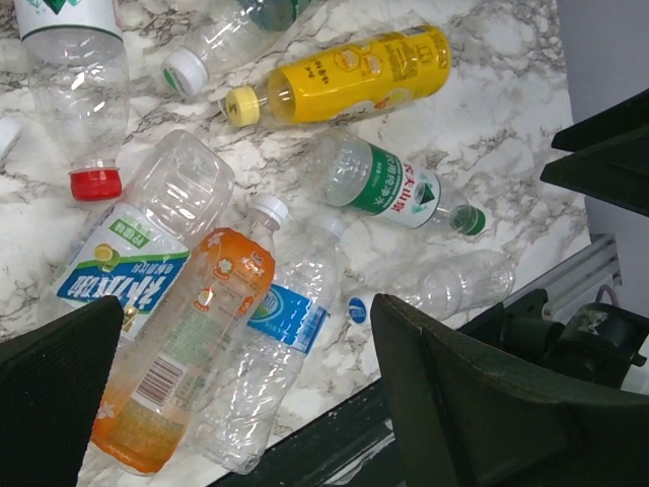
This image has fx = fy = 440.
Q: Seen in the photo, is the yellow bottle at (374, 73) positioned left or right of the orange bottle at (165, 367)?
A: right
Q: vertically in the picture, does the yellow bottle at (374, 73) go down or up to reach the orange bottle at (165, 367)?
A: down
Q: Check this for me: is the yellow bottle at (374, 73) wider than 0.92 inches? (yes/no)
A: yes
